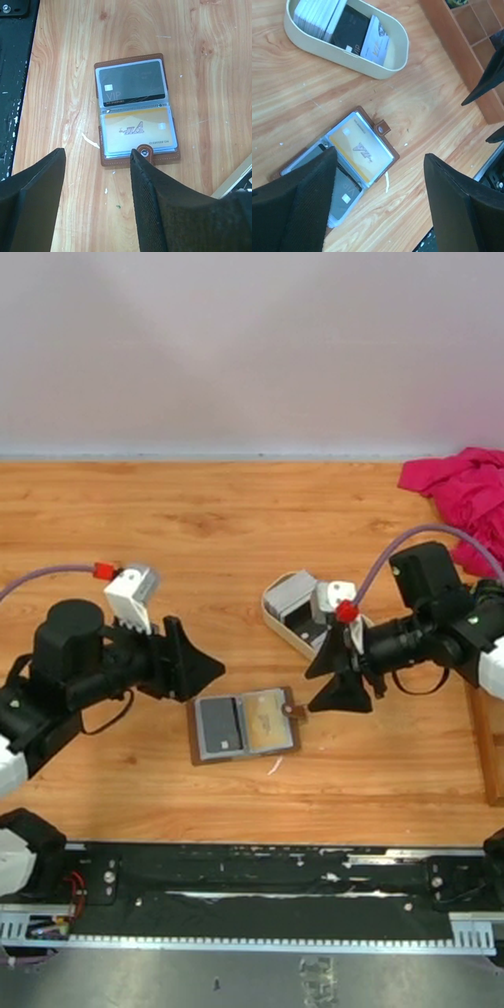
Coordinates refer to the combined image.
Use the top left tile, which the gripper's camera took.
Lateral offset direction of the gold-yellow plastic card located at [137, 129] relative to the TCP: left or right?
right
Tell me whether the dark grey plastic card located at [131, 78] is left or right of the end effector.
right
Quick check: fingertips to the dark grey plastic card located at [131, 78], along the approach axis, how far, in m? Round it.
0.17 metres
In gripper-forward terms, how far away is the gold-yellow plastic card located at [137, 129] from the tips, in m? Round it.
0.11 metres
